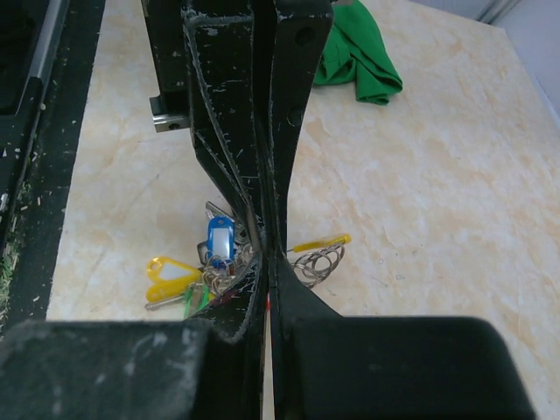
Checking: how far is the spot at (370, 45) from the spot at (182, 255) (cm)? 35.8 cm
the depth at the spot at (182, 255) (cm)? 29.4 cm
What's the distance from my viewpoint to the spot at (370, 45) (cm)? 44.5 cm
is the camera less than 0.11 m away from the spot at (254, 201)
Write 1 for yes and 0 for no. 0
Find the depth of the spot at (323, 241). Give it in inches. 13.5 in
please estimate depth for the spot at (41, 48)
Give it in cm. 33.4 cm
